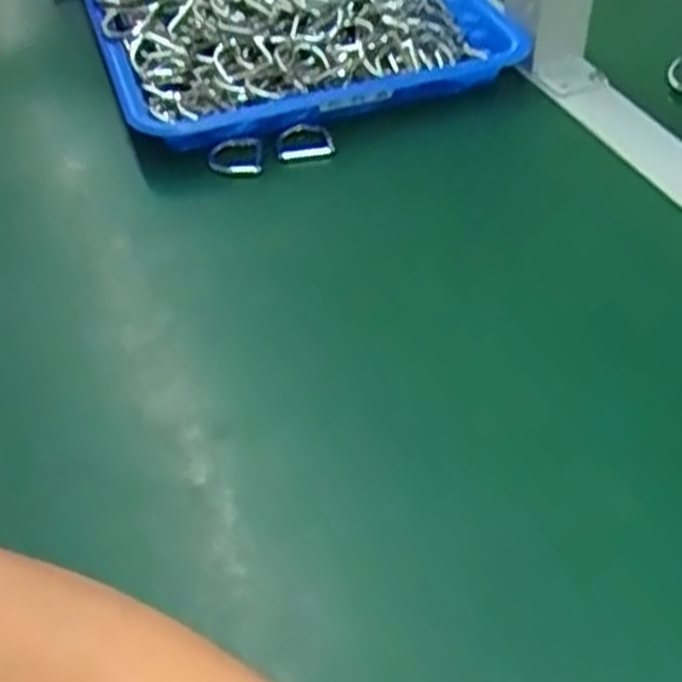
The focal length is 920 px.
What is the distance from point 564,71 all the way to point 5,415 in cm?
38.1

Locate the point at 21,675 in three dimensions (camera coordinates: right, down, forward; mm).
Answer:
(-83, 87, 243)

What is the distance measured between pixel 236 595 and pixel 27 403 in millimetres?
157

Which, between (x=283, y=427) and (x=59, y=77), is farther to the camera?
(x=59, y=77)

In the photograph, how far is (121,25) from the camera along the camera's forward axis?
0.574 metres

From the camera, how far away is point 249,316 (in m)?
0.432

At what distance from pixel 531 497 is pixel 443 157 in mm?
208

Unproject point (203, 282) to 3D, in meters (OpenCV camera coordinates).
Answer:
(-0.065, -0.028, 0.439)

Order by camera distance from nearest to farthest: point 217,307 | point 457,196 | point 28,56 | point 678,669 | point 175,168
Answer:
point 678,669 → point 217,307 → point 457,196 → point 175,168 → point 28,56

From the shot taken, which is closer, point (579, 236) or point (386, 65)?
point (579, 236)

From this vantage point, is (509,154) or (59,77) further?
(59,77)

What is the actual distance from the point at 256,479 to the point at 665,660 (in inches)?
7.41

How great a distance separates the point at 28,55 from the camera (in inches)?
30.16

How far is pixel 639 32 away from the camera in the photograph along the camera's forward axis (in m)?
1.152

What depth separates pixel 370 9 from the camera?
0.577 m

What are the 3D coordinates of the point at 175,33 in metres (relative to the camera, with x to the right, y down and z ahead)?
(-0.102, -0.190, 0.569)

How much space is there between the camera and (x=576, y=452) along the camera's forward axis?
1.326 ft

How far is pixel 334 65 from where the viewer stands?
54.5 cm

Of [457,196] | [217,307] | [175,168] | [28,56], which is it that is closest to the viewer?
[217,307]

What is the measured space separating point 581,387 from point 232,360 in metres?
0.158

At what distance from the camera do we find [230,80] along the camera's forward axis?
1.768ft

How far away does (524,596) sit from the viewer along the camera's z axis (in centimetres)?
38.3

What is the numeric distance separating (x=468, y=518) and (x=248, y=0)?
350mm
